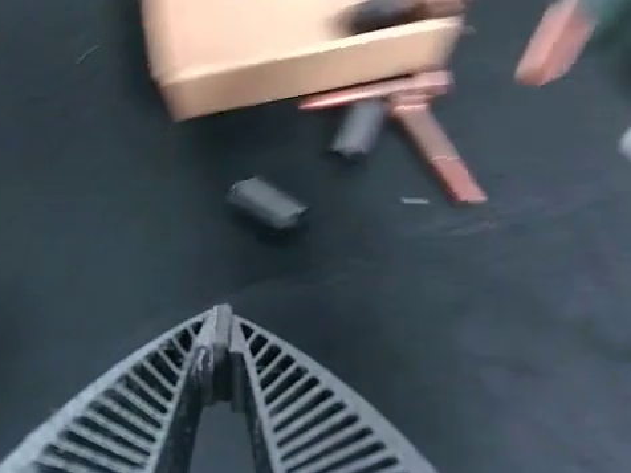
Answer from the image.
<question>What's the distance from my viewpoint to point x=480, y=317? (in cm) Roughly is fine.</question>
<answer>31 centimetres.</answer>
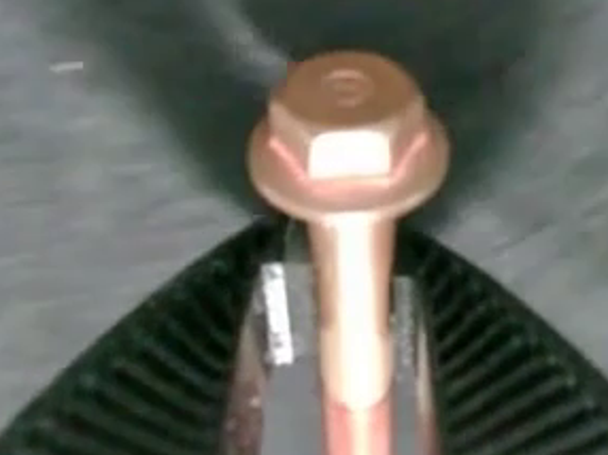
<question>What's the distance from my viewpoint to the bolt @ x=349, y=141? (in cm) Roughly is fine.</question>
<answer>10 centimetres.</answer>
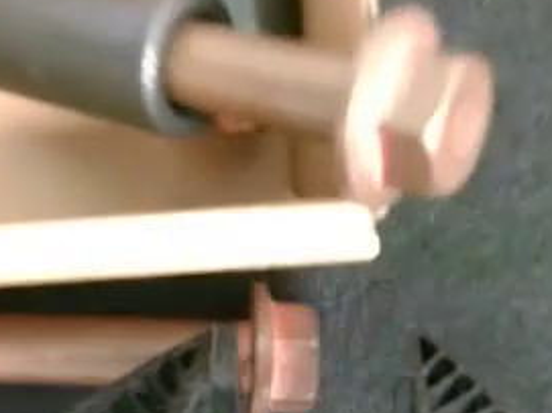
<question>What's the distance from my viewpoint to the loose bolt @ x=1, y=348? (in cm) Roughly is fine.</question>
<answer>12 centimetres.</answer>
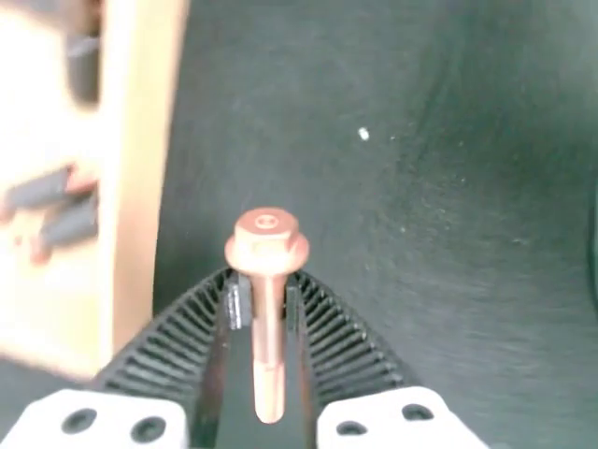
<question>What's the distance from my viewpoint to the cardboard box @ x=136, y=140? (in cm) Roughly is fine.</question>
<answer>16 centimetres.</answer>
